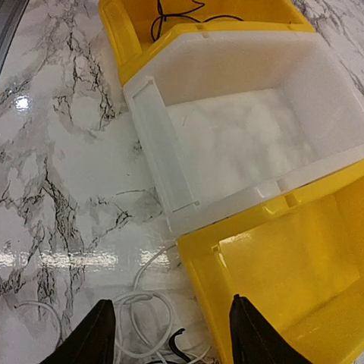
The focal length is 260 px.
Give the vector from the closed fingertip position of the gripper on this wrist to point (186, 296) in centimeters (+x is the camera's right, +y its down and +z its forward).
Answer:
(0.6, 3.4, 8.9)

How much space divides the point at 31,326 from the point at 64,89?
202 mm

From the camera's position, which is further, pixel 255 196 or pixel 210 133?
pixel 210 133

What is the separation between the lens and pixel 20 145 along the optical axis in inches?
7.49

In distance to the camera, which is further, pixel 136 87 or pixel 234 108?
pixel 234 108

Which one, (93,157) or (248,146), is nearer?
(93,157)

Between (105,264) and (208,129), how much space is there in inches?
5.52

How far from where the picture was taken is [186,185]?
0.532 feet

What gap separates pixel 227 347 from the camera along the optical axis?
0.14 metres

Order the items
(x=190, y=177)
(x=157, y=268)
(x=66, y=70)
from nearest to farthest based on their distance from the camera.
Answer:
(x=190, y=177)
(x=157, y=268)
(x=66, y=70)

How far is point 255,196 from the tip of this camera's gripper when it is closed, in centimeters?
7.1

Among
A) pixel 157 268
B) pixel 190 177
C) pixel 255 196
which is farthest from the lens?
pixel 157 268

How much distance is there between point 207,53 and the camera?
0.17m

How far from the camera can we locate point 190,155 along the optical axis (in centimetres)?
21.5

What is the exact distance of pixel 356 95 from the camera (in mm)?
178

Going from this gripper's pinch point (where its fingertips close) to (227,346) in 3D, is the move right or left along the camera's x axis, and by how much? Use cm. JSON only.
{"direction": "right", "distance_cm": 3.3}

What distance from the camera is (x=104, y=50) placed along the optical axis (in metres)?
0.23

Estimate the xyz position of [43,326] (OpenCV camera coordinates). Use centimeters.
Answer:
(-10.1, 10.7, 15.4)

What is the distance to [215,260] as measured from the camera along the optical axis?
150 millimetres

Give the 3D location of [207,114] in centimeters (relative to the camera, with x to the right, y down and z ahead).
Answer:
(2.3, -6.1, 23.0)

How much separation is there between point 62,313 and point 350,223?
0.26 meters

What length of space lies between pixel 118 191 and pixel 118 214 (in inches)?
0.69

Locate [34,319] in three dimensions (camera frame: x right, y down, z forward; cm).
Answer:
(-10.8, 10.2, 15.4)

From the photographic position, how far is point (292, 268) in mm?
202

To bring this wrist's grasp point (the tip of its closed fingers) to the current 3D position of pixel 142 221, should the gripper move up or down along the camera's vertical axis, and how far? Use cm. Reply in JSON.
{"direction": "up", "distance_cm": 2.2}

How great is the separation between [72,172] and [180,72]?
0.11 metres

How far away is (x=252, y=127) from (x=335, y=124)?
0.262 ft
